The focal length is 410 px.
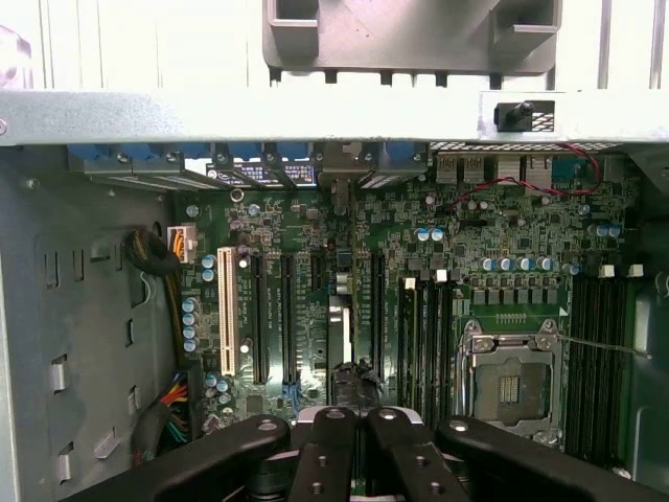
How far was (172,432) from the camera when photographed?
255 millimetres

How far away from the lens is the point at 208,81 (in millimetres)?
288

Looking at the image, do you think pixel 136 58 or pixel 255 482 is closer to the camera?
pixel 255 482

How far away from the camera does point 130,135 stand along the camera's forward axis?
0.128m

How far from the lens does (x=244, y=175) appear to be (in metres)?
0.206

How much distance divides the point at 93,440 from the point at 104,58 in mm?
250

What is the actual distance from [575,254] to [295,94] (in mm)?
247

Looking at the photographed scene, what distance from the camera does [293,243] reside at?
28.3cm

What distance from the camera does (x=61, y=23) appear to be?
0.926ft

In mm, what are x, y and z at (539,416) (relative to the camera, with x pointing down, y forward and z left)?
(117, 296, -150)

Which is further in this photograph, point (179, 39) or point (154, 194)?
point (179, 39)

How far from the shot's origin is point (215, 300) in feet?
0.925

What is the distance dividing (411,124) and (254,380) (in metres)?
0.217

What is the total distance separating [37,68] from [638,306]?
1.496 ft

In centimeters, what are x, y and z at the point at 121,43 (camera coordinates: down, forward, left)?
(-14.9, 28.5, 14.9)

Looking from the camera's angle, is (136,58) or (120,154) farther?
(136,58)

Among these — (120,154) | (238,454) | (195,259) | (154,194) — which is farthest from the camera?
(195,259)

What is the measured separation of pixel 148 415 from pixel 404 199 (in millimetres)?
206

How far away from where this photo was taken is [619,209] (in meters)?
0.287

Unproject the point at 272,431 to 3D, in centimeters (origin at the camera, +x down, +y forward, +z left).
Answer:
(3.9, 9.2, 1.4)

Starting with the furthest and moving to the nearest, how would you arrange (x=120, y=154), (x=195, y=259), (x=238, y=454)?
1. (x=195, y=259)
2. (x=120, y=154)
3. (x=238, y=454)

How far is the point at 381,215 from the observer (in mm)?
283

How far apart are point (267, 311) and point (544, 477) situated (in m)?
0.227
